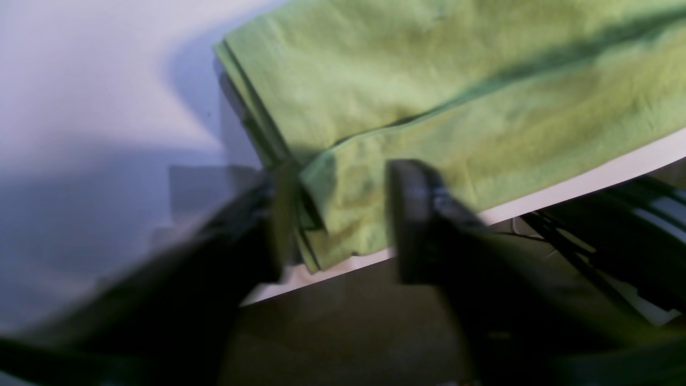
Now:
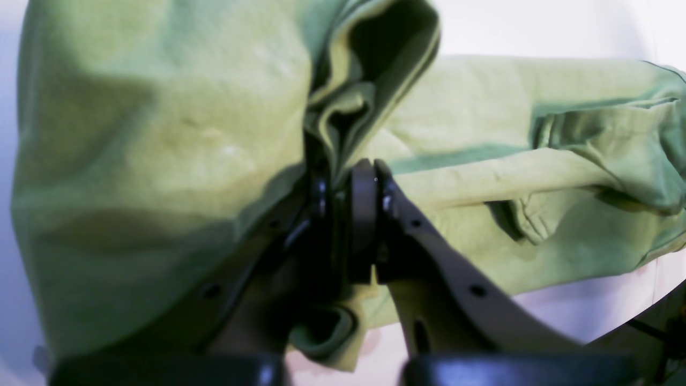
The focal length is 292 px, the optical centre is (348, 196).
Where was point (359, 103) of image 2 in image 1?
out of view
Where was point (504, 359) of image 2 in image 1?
on the gripper
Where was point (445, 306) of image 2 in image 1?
on the gripper
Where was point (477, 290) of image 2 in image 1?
on the gripper
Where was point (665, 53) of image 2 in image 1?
out of view
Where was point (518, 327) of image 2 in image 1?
on the gripper
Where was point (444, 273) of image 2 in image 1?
on the gripper
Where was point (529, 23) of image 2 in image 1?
out of view
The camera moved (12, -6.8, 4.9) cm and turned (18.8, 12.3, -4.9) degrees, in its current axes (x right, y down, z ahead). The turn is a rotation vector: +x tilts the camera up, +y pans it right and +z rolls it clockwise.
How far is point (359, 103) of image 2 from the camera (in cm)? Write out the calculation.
Same point in image 1: out of view, so can't triangulate
Depth by eye ≈ 11.1 cm
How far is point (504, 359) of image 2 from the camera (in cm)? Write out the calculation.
Same point in image 1: it moves with the camera, so can't triangulate
Depth by eye ≈ 3.7 cm
